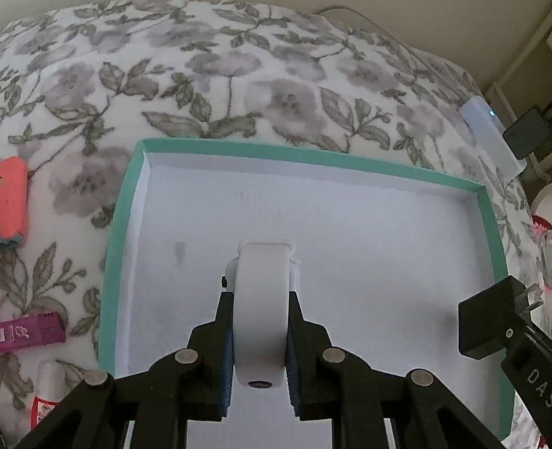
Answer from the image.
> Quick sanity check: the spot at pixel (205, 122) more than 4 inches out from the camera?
yes
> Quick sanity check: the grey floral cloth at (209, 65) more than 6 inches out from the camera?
yes
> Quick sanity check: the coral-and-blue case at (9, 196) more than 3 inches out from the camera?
yes
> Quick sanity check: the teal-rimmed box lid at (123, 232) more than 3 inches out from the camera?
yes
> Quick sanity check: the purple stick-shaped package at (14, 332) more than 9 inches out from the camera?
no
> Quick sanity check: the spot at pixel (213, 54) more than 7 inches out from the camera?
yes
